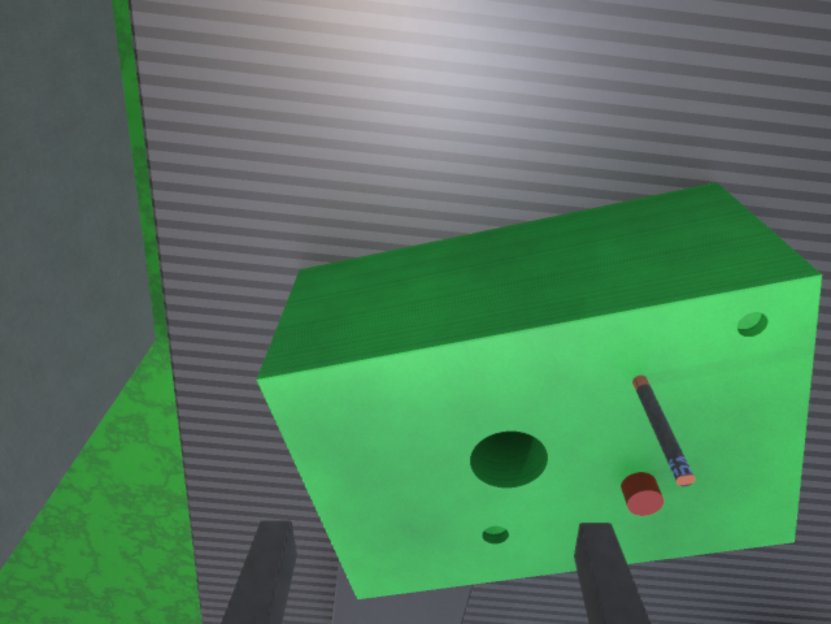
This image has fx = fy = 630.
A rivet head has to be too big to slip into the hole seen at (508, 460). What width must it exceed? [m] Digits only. 0.027
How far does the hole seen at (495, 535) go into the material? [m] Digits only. 0.005
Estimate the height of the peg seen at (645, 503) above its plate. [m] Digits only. 0.009
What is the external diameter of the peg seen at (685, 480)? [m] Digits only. 0.005
